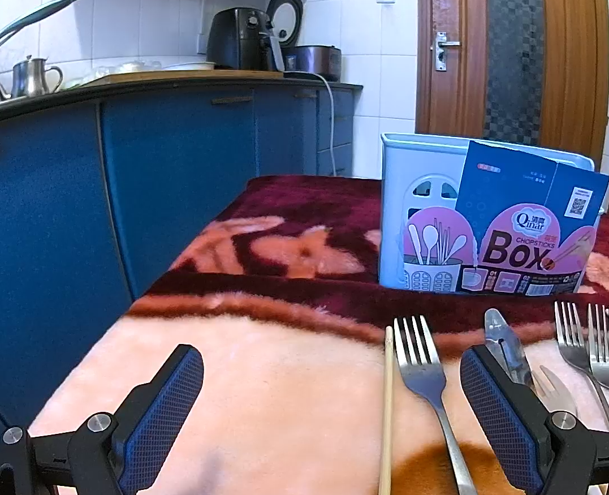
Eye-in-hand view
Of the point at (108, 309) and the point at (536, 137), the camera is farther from the point at (536, 137).
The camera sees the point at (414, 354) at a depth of 18.4 centimeters.
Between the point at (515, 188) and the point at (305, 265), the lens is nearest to the point at (515, 188).
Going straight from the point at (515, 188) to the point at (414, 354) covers 12.6 centimeters.
